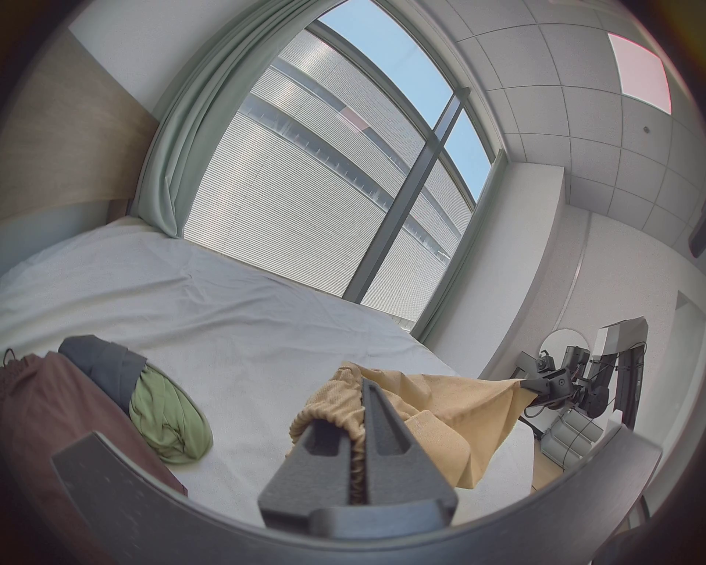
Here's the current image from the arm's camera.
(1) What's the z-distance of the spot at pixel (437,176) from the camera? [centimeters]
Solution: 159 centimeters
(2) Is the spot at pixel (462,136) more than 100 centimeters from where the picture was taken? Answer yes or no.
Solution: yes
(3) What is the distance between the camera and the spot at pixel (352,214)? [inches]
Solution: 54 inches
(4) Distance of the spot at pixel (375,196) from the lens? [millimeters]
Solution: 1426 millimeters
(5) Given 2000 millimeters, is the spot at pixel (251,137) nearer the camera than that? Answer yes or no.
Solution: yes
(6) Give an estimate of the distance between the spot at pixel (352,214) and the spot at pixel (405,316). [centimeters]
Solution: 123 centimeters
